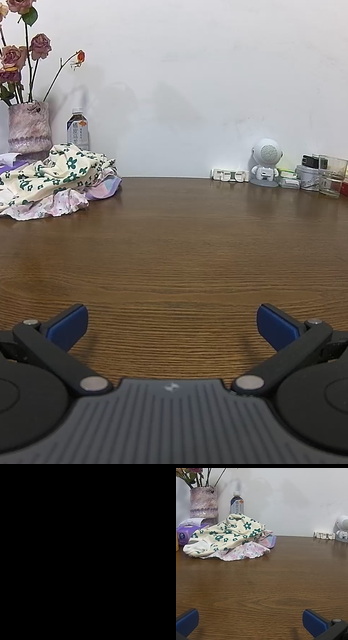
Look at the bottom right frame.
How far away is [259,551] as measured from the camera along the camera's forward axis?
456 mm

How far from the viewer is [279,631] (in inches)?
6.77

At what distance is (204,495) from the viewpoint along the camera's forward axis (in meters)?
0.63

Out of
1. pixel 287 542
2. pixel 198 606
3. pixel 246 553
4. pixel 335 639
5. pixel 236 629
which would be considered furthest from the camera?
pixel 287 542

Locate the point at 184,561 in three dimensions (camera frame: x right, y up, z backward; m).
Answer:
(-0.214, -0.017, -0.406)

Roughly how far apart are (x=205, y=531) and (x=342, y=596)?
18.07 inches

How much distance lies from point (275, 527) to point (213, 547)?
0.41m

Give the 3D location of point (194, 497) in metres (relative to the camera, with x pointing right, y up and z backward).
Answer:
(-0.292, 0.259, -0.630)

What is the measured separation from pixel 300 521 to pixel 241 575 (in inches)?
22.10

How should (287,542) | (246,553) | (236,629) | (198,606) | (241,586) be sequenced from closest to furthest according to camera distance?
1. (236,629)
2. (198,606)
3. (241,586)
4. (246,553)
5. (287,542)

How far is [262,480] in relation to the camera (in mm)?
728

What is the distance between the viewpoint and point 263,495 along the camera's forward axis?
0.75 metres

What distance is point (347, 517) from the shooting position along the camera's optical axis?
2.323 feet

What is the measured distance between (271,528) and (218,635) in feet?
2.23

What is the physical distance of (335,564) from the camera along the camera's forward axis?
15.71 inches

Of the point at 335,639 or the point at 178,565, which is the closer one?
the point at 335,639

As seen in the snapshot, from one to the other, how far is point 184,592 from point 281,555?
0.29m

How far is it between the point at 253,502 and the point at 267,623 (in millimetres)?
670

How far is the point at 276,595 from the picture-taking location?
254 millimetres

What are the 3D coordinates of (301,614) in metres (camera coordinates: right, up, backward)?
(0.055, -0.082, -0.204)

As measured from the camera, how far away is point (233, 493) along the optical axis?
74.5 centimetres

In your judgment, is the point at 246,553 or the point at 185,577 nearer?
the point at 185,577

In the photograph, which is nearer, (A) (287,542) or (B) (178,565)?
(B) (178,565)
